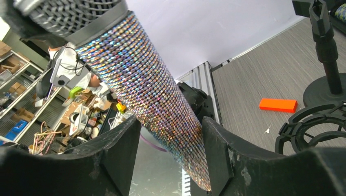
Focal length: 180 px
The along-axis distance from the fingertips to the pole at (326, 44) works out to 14.8 centimeters.
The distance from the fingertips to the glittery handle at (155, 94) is 4.9 centimeters.
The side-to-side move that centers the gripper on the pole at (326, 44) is 23.1 centimeters to the right.
